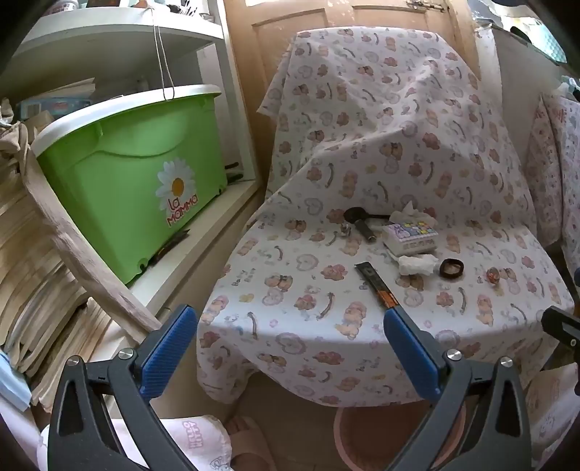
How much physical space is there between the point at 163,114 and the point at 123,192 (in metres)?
0.151

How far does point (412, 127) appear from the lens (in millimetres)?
275

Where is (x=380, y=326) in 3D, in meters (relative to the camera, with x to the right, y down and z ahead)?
(0.096, 0.088, 0.206)

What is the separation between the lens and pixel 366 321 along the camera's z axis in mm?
215

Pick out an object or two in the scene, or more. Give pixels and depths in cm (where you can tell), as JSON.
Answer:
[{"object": "small round candy wrapper", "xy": [493, 275]}, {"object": "black hair ring", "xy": [451, 269]}, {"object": "green box", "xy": [134, 174], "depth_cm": 27.1}, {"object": "crumpled white tissue", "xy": [417, 264], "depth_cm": 24.0}, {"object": "pink round bin", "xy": [362, 434]}, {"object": "dark flat wrapper", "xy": [377, 286], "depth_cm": 24.3}]

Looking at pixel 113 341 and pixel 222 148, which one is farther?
pixel 222 148

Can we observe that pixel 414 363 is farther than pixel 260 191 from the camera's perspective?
No

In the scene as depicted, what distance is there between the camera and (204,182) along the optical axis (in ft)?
1.507

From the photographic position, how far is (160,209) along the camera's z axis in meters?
0.341

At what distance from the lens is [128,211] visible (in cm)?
27.3

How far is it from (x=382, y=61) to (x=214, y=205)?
52.4cm

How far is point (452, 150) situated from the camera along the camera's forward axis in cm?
26.5

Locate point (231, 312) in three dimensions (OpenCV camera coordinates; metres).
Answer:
(-0.070, 0.086, 0.258)

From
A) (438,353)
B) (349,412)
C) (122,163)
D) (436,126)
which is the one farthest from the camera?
(349,412)

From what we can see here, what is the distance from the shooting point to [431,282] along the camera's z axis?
23.5 centimetres

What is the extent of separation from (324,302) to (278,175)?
0.378 metres

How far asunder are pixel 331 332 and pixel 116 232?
31.9cm

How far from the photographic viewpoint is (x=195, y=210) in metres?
0.441
